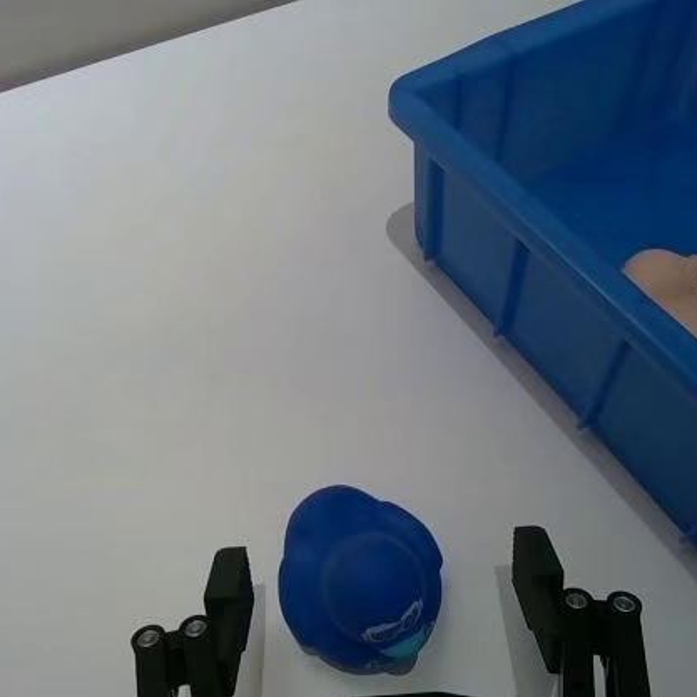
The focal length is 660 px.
Not the length, the width: how wide is the small rounded blue toy?
roughly 4.4 centimeters

